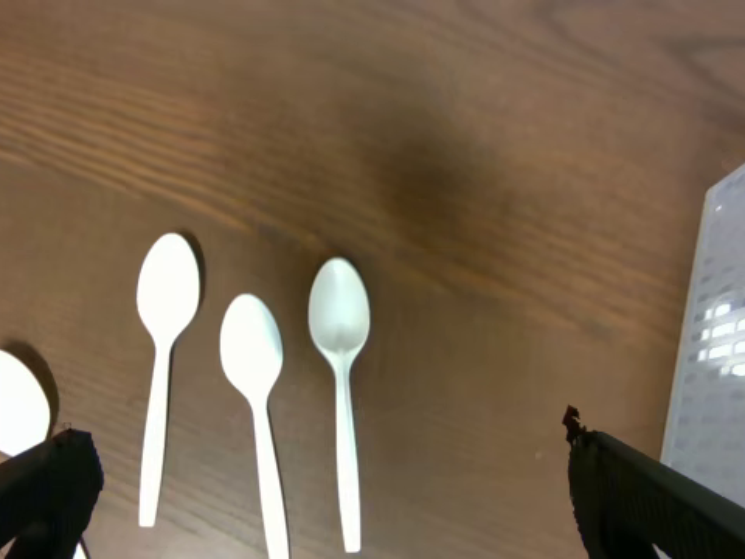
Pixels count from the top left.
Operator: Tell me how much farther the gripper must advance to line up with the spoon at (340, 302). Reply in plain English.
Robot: Looks like 201 millimeters.
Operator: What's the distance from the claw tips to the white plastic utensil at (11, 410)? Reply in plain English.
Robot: The fingertips are 264 millimeters from the white plastic utensil at (11, 410).
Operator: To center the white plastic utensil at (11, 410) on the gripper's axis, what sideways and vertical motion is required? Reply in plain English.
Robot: To line the gripper up with the white plastic utensil at (11, 410) in its own frame, it should move 180 millimeters left and 120 millimeters down.
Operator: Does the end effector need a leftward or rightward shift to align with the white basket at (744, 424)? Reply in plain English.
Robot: Right, no doubt.
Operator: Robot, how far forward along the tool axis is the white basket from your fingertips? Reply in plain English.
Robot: About 119 millimeters, forward only.
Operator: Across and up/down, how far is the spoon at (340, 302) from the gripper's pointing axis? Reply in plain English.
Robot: To line the gripper up with the spoon at (340, 302) in its own frame, it should move 7 millimeters right and 76 millimeters down.
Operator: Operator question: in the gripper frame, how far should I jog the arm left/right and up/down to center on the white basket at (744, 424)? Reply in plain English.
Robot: In the gripper's own frame, pointing the fingers straight at the white basket at (744, 424) calls for a shift of 205 millimeters right and 100 millimeters down.
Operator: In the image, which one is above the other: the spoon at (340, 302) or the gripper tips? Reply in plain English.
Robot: The spoon at (340, 302) appears above the gripper tips in the image.
